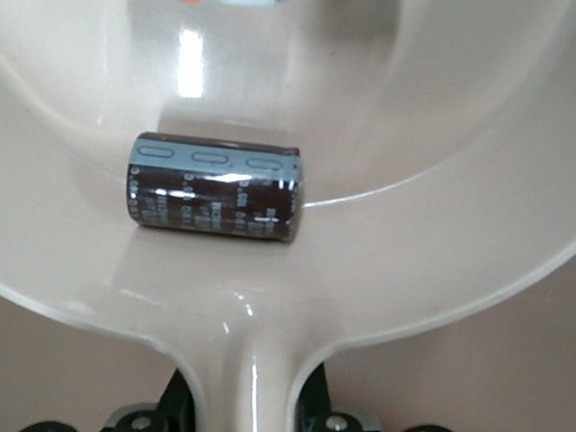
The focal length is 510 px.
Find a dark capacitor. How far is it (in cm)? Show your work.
Position in the image: (216, 185)
Endpoints: (127, 178), (302, 197)
Apparent span = √((302 − 127)² + (197 − 178)²) = 176 px
True span ≈ 5.6 cm
Depth = focal length × true span / apparent span = 510 × 5.6 / 176 = 16.2 cm
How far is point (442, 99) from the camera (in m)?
0.170
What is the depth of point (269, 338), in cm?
14.3
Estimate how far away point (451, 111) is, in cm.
17.0
